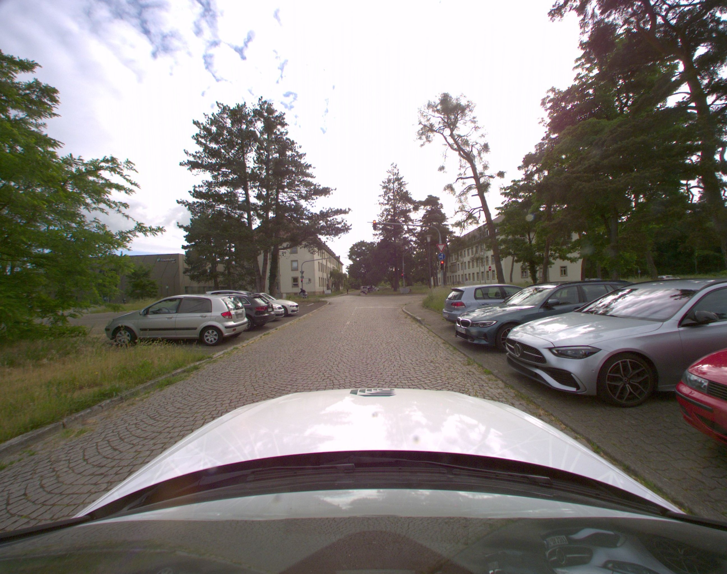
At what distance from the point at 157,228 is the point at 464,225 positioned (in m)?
23.5

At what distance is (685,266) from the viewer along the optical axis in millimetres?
73183

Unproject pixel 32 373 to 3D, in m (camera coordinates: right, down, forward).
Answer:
(-6.47, 1.67, 5.23)

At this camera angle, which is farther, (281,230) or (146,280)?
(146,280)

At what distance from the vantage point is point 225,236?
75.9ft

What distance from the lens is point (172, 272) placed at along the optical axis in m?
56.9

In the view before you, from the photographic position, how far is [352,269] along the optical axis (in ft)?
216

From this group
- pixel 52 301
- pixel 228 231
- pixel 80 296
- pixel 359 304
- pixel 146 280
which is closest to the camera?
pixel 80 296

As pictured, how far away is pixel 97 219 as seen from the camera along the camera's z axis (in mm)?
10634

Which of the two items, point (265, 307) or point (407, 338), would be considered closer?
point (407, 338)

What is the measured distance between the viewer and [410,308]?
1702cm

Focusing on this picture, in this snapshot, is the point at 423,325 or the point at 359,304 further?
the point at 359,304

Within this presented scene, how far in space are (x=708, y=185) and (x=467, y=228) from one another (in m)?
21.1

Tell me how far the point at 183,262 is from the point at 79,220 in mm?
48366

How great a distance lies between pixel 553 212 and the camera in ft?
37.3

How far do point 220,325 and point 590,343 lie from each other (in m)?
8.47

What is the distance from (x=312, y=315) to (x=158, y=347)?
444 inches

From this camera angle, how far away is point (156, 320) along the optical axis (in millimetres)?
7865

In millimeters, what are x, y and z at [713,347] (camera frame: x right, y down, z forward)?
(3316, 590, 2611)

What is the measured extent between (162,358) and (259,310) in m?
4.96

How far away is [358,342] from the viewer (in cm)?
748

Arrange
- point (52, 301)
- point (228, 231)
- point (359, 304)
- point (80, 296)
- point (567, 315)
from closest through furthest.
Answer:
1. point (567, 315)
2. point (80, 296)
3. point (52, 301)
4. point (359, 304)
5. point (228, 231)

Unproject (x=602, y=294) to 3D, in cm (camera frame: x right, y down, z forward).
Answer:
(417, 16, 485)
